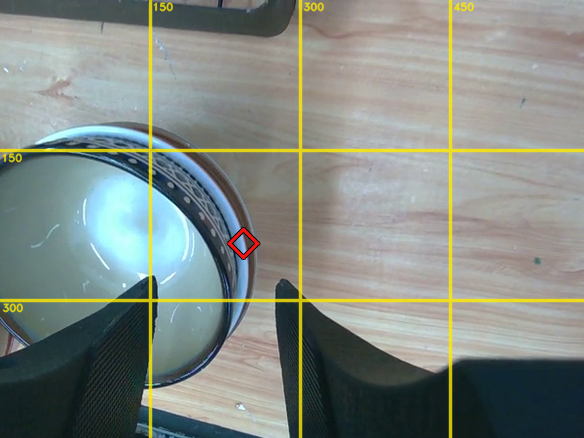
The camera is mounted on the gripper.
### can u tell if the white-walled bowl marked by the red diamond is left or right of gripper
right

